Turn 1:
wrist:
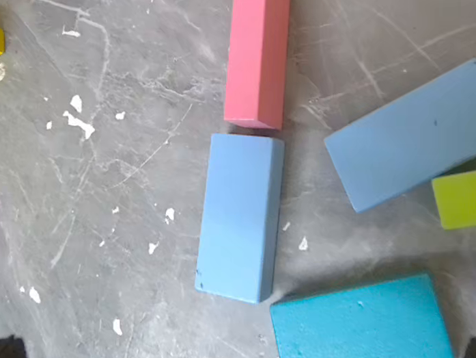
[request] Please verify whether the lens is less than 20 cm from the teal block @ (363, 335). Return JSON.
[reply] {"value": true}
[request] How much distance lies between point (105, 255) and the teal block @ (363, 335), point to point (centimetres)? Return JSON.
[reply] {"value_cm": 12.6}
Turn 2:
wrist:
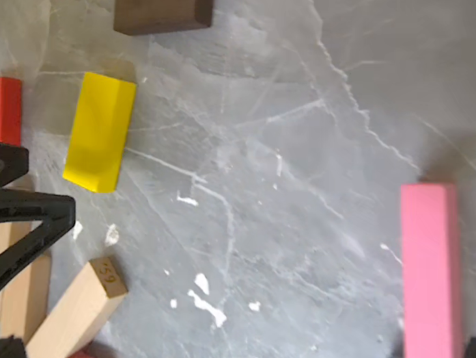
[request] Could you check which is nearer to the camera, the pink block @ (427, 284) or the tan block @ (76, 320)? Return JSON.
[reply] {"value": "pink block"}
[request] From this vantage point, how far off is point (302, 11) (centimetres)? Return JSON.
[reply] {"value_cm": 20.9}
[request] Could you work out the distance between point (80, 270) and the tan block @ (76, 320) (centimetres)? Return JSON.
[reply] {"value_cm": 2.5}
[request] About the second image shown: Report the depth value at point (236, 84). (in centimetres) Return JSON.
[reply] {"value_cm": 22.8}
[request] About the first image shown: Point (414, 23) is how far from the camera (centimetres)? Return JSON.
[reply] {"value_cm": 17.9}
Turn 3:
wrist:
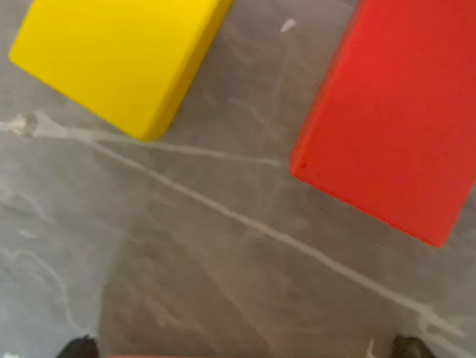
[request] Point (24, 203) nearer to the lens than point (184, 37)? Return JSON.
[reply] {"value": false}
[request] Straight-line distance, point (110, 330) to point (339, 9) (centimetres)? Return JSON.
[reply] {"value_cm": 7.5}
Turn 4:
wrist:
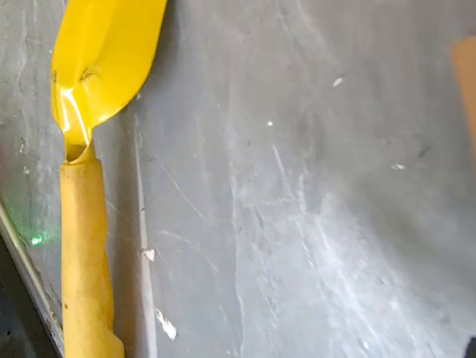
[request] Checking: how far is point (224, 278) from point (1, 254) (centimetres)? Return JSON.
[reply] {"value_cm": 14.3}
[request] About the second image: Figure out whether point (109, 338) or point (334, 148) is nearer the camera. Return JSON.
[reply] {"value": "point (334, 148)"}
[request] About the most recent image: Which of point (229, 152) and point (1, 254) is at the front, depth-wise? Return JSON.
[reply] {"value": "point (229, 152)"}
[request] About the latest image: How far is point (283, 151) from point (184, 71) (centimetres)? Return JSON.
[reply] {"value_cm": 5.5}
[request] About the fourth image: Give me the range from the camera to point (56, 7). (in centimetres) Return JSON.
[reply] {"value_cm": 23.9}
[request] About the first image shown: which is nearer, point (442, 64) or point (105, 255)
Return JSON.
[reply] {"value": "point (442, 64)"}
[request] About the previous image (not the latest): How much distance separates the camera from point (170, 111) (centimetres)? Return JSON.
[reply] {"value_cm": 8.0}
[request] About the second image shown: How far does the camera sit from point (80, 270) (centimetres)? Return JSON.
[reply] {"value_cm": 26.3}
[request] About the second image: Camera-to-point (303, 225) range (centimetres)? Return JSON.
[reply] {"value_cm": 21.2}
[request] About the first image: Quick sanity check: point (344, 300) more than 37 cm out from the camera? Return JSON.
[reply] {"value": false}
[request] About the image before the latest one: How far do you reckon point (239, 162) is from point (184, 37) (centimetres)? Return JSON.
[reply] {"value_cm": 2.7}
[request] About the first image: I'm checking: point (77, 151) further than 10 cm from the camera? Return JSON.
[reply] {"value": true}
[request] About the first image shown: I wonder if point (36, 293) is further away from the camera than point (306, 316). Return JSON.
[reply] {"value": true}
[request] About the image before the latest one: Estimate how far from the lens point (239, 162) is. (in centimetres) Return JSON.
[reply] {"value_cm": 9.1}
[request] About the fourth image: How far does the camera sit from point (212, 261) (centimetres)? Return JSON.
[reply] {"value_cm": 18.7}
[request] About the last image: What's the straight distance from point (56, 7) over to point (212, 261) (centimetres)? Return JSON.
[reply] {"value_cm": 15.4}
